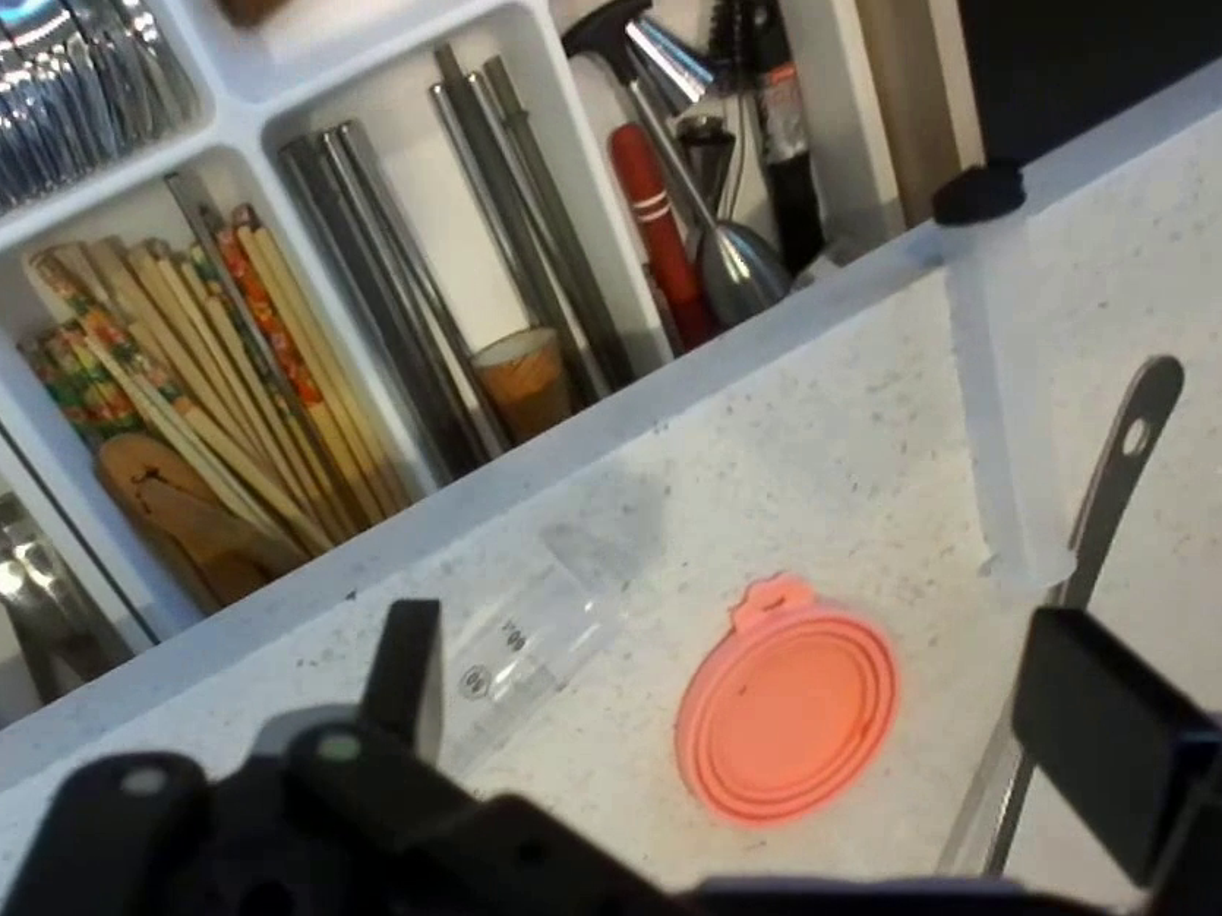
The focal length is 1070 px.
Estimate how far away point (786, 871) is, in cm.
44.3
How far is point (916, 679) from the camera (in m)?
0.428
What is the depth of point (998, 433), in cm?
39.0
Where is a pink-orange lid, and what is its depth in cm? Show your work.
Location: (788, 711)
Endpoints: (721, 815), (848, 611)
Apparent size = √((848 - 721)² + (815 - 611)²) = 240 px
Physical size ≈ 9.1 cm
Depth = focal length × physical size / apparent size = 1070 × 9.1 / 240 = 40.6 cm
